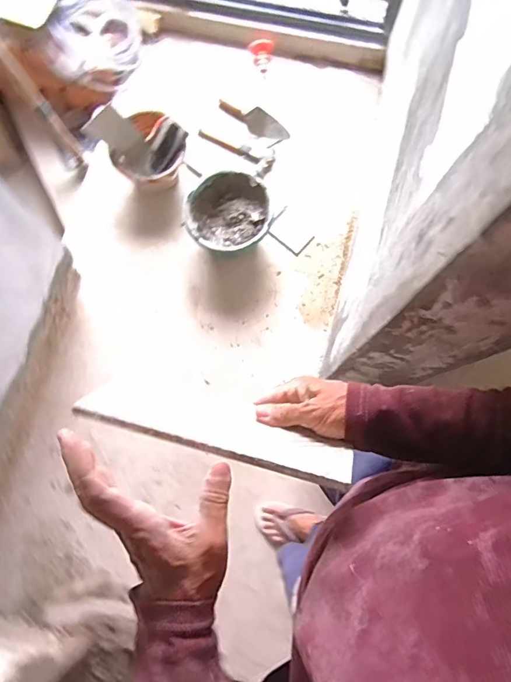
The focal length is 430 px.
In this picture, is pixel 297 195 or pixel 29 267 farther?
pixel 297 195

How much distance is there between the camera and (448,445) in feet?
1.271

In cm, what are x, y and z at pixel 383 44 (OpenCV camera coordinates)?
(41.7, -96.3, 140.2)

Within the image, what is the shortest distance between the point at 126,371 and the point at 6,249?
0.494 m

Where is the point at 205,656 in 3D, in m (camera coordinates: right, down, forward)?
(-0.036, 0.228, 0.311)

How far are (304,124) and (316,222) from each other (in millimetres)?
334

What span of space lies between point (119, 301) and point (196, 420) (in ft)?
1.534

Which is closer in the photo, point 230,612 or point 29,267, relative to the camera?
point 29,267

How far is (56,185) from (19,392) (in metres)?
0.930

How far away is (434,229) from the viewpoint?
0.399 metres

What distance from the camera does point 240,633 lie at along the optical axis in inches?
47.00

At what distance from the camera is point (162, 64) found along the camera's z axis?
1568mm

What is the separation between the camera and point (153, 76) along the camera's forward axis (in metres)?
1.560

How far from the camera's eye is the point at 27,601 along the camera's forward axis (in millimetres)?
1222

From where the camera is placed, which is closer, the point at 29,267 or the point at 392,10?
the point at 29,267

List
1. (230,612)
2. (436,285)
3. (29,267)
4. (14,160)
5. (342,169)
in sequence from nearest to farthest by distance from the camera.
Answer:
(436,285), (29,267), (230,612), (342,169), (14,160)

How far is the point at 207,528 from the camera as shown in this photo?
1.048 ft

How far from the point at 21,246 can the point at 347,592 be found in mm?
1043

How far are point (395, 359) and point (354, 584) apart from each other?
1.421 ft

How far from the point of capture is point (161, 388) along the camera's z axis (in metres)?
1.322

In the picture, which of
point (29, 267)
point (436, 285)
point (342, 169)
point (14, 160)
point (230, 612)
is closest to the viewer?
point (436, 285)

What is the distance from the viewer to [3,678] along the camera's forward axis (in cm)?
91.8

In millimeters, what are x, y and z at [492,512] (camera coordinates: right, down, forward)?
(136, 98, 247)
